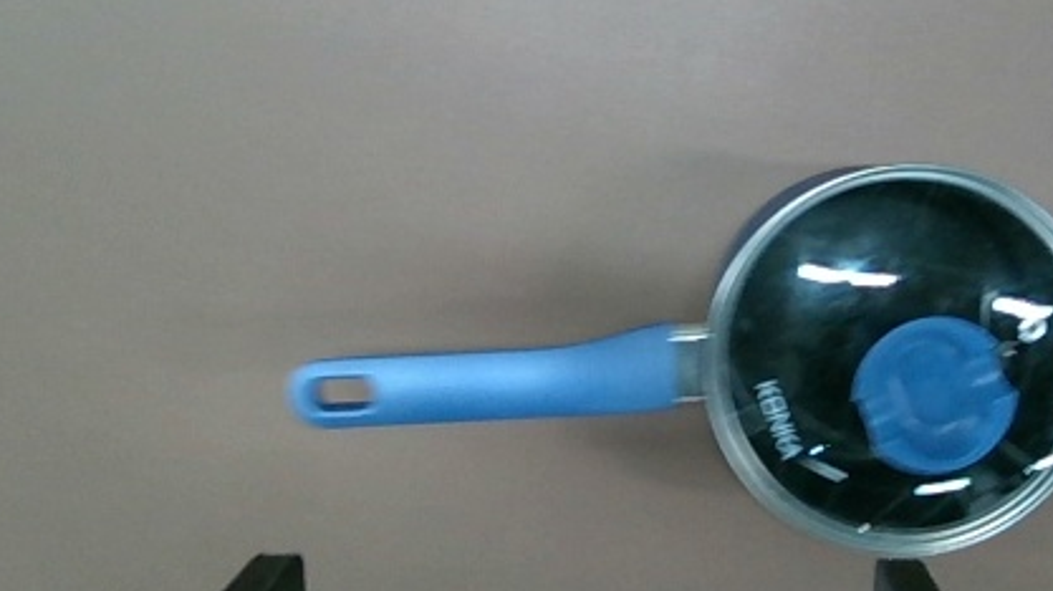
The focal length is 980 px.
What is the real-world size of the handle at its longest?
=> 17.6 centimetres
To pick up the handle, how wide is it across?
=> 2.9 centimetres
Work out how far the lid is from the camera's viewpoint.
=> 41.3 centimetres
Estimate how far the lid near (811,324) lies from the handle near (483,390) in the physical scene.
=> 14.1 centimetres
